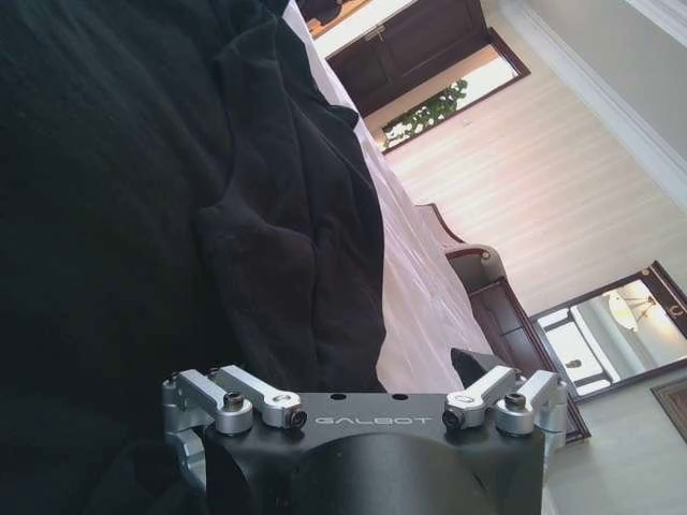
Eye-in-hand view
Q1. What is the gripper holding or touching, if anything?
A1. Can't tell; fingertips aren't clearly visible

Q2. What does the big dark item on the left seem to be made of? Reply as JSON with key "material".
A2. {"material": "fabric"}

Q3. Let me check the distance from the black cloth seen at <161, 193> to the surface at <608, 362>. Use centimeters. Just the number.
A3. 351.2

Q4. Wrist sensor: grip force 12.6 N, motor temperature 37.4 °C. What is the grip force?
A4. The grip force is 12.6 N.

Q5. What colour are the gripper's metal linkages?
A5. Silver

